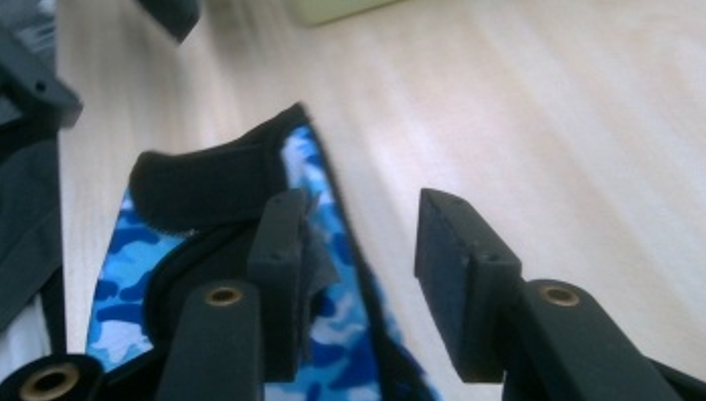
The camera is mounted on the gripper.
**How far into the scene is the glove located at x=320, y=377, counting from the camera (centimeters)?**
Close to 10.7 cm.

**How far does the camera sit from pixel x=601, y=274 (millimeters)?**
Roughly 146 mm.

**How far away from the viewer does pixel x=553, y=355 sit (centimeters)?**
The camera is 5.9 cm from pixel x=553, y=355.

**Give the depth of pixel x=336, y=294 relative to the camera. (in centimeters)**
The camera is 10.6 cm from pixel x=336, y=294.

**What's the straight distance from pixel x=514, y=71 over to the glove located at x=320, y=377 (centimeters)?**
Close to 14.4 cm.

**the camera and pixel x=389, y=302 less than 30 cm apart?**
Yes.

